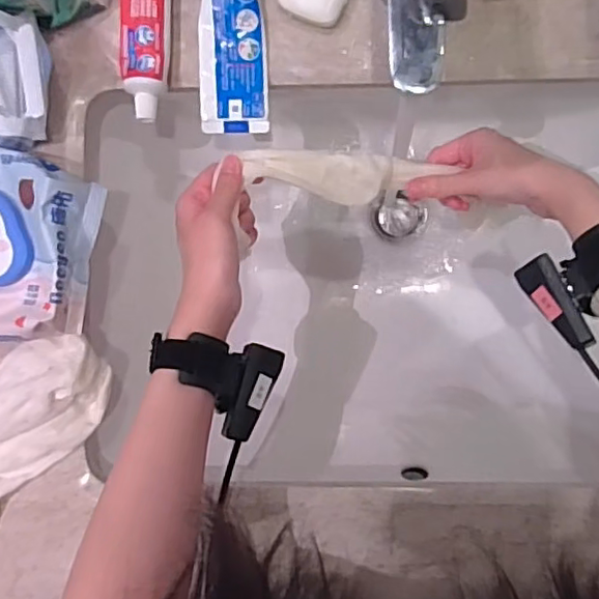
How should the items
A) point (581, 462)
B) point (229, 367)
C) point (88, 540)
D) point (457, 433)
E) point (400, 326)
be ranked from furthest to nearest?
point (400, 326)
point (457, 433)
point (581, 462)
point (229, 367)
point (88, 540)

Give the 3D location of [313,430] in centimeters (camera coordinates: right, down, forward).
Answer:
(1.4, 12.1, 58.5)

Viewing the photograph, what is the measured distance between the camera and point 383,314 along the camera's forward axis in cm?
63.6

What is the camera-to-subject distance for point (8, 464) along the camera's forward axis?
49.3 centimetres

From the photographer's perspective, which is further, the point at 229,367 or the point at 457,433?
the point at 457,433

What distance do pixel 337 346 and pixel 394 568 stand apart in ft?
0.719

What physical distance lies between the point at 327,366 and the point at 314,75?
28.4 cm

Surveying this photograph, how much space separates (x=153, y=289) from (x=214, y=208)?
0.175m

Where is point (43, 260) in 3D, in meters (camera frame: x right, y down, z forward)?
(-0.178, -0.028, 0.444)

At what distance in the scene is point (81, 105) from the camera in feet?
1.584

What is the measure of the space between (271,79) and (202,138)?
167mm

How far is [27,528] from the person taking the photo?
504mm

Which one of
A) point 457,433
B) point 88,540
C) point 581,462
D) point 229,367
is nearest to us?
point 88,540

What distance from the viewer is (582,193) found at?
41.0 centimetres

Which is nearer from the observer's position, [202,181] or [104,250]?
[202,181]

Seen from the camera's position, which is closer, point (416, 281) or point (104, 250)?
point (104, 250)

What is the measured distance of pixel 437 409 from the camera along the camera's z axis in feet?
1.915

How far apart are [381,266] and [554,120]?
0.226 m

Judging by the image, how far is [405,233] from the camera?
2.114 feet

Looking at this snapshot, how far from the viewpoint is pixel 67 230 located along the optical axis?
44.6cm

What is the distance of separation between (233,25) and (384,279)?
0.296m

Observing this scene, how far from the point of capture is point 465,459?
21.42 inches

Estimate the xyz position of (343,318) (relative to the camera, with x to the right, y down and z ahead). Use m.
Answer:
(0.047, 0.019, 0.639)
